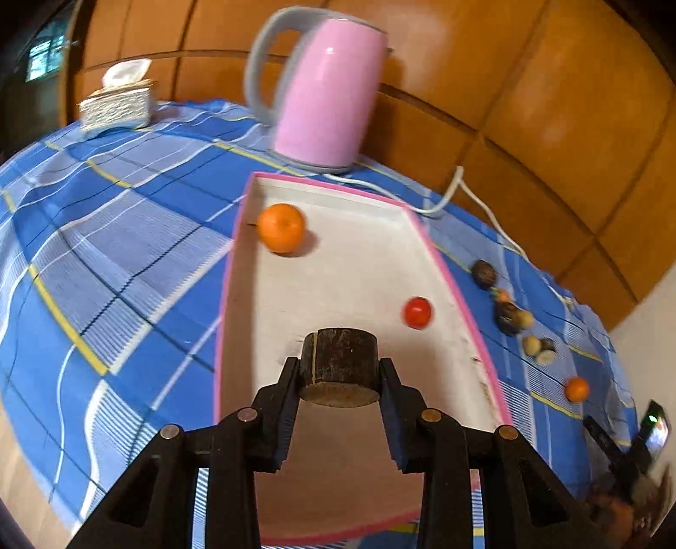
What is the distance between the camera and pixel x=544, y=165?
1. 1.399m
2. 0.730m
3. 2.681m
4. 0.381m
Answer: 4
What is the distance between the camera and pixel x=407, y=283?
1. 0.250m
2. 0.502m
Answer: 1
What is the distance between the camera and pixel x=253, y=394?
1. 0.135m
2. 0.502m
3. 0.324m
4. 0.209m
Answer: 1
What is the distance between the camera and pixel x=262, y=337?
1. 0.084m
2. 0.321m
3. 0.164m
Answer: 3
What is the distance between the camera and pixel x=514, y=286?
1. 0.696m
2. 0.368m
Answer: 2
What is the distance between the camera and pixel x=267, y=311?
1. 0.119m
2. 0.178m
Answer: 2
